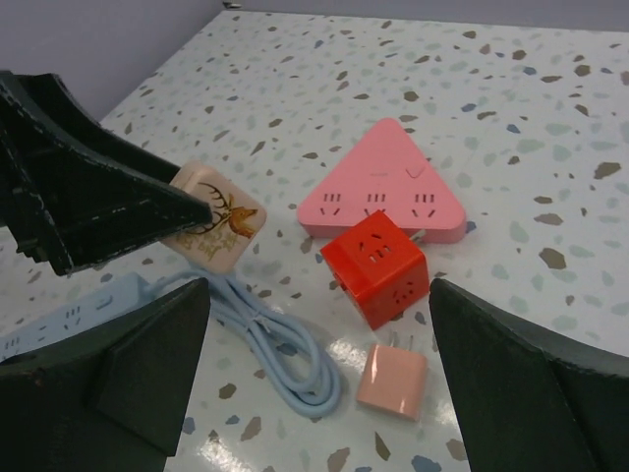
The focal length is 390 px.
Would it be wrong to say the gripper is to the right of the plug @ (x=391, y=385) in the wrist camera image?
yes
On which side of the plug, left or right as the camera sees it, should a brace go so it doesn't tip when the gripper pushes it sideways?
right
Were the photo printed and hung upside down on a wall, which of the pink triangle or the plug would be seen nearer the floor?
the pink triangle
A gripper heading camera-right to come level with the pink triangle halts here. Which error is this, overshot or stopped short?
stopped short
